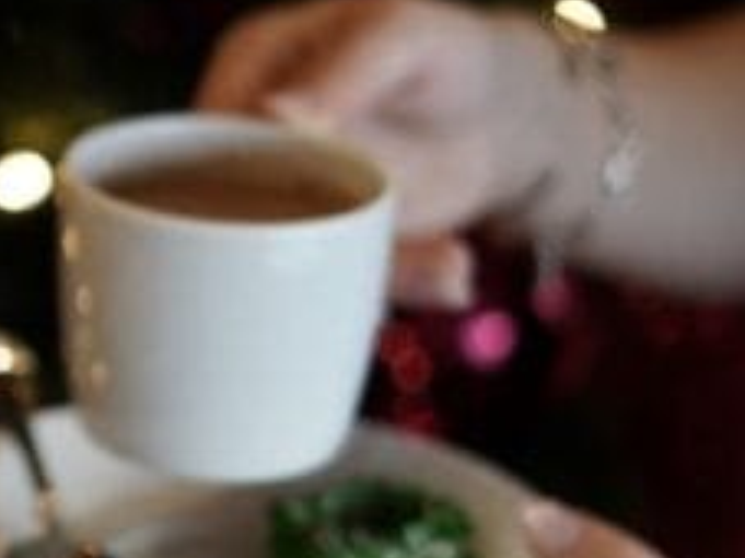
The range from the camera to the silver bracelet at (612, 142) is 145.0 cm.
